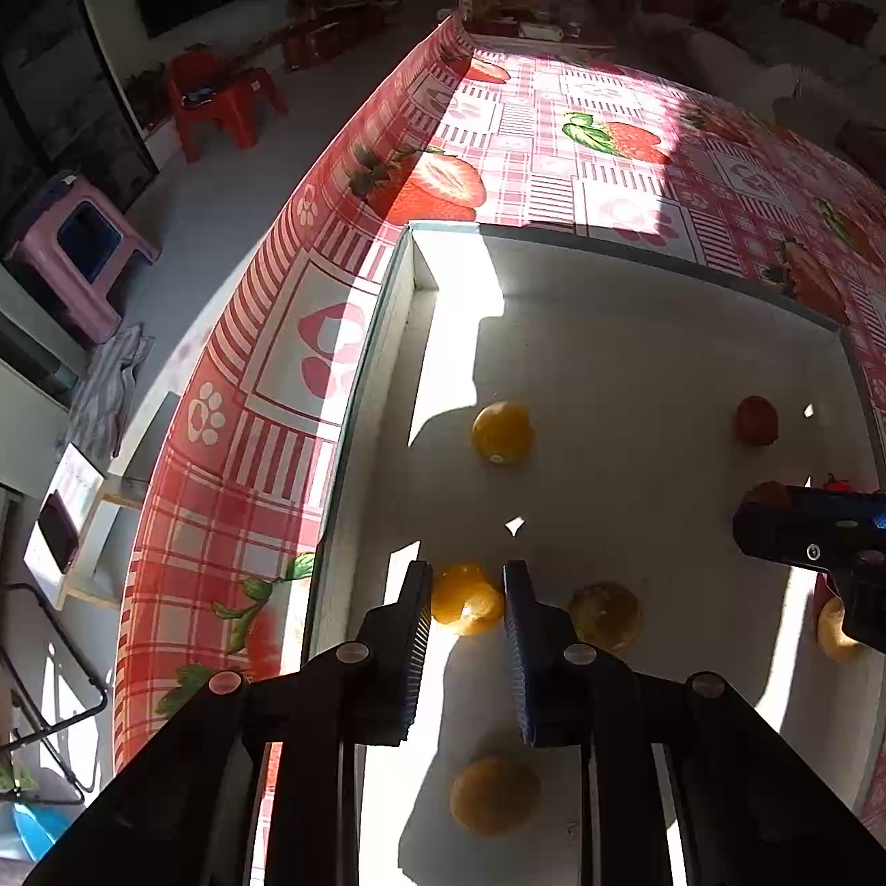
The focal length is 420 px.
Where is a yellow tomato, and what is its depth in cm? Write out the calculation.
Location: (465, 598)
Edges: (438, 623), (489, 580)
Size in pixels = sqrt((489 - 438)^2 + (623 - 580)^2) = 67 px
Physical size: about 1.9 cm
Distance = focal length * physical size / size in pixels = 420 * 1.9 / 67 = 11.9 cm
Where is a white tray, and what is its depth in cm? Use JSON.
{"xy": [635, 328], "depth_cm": 16.4}
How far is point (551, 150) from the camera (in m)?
0.220
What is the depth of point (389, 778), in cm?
10.7
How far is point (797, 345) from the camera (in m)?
0.154
